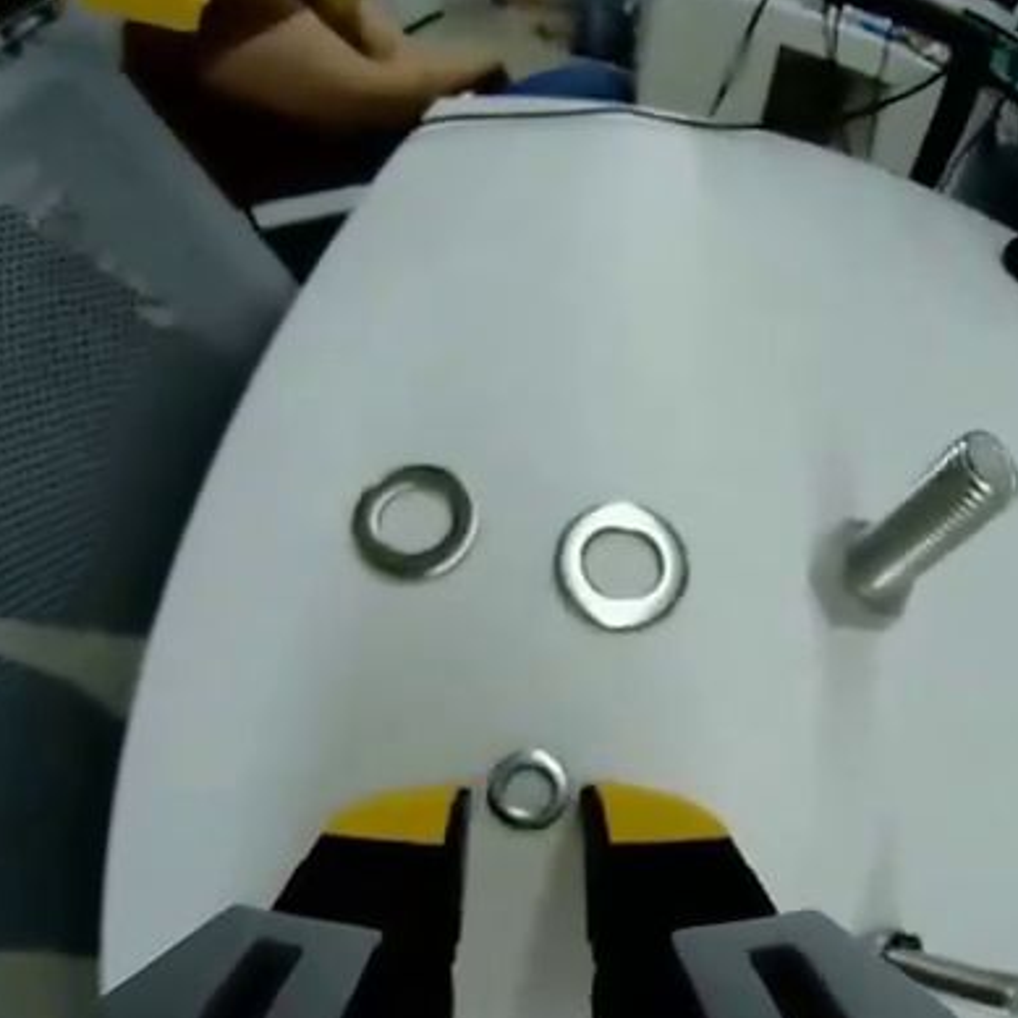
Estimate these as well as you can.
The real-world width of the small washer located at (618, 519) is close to 3.5 centimetres.
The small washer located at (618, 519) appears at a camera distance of 15.3 centimetres.
